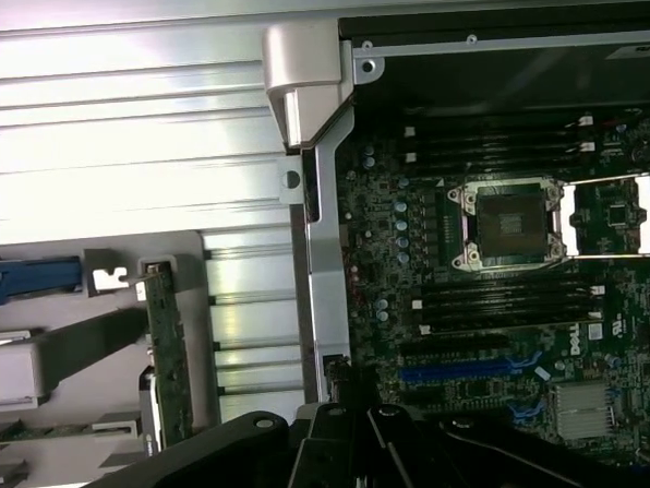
Operator: In this image, is the spot located at column 169, row 356 over 50 centimetres away from the camera? Yes or no?
Robot: no
Operator: More than 58 centimetres between the camera and the spot at pixel column 485, row 357? Yes or no?
Robot: no
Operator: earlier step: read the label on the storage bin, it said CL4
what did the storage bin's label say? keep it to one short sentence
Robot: the storage bin's label said CL4.
Operator: how far away is the spot located at column 169, row 356 from the spot at pixel column 94, row 90
[cm] Round it. Number only.
Robot: 24
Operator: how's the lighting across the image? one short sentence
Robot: it's uneven, with the upper left washed out and bright while the right side is quite dark.
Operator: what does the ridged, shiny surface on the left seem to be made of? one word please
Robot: metal
Operator: What's nearer the camera in this picture, the spot at pixel column 562, row 55 or the spot at pixel column 166, row 145?
Robot: spot at pixel column 562, row 55
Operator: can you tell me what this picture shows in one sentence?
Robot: a black gripper reaches in over an open computer case with a green dell motherboard on the right, next to a ridged silvery surface and a grey tray holding some parts on the left.
